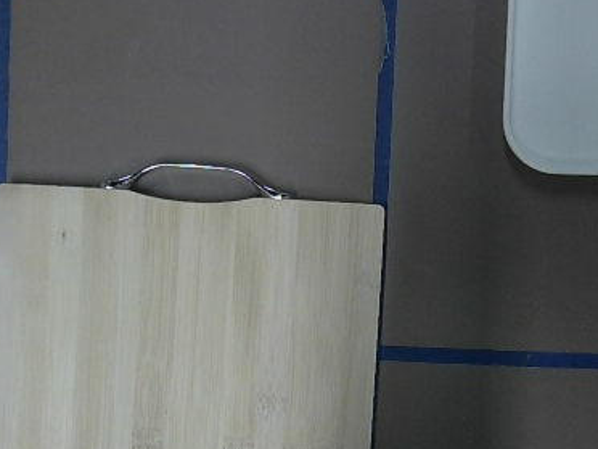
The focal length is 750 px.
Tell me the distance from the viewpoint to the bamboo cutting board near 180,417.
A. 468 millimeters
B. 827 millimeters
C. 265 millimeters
A
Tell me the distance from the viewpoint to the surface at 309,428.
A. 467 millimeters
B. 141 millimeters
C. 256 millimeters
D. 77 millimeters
A
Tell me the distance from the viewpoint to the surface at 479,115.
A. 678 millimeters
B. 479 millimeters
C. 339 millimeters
B
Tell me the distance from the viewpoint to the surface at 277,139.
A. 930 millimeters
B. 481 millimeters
B
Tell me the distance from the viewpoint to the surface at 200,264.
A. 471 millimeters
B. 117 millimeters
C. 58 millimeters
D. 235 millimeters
A
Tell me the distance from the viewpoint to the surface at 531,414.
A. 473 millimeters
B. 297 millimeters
A
